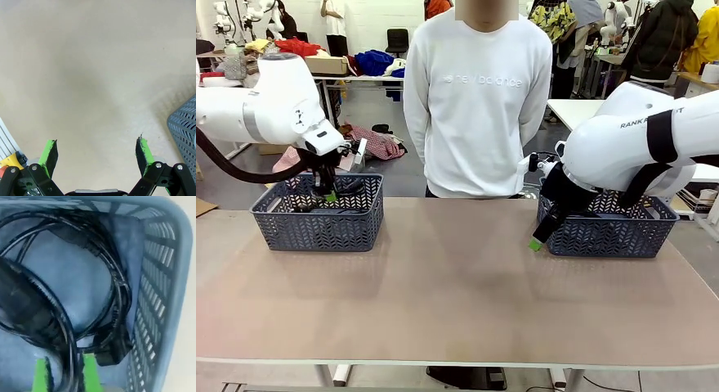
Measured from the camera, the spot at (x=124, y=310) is 27.2 cm away.
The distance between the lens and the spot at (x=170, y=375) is 30.9 cm.
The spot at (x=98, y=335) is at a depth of 28.2 cm.
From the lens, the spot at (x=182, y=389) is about 31.5 cm away.
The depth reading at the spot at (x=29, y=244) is 26.7 cm.
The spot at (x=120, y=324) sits 27.4 cm from the camera.
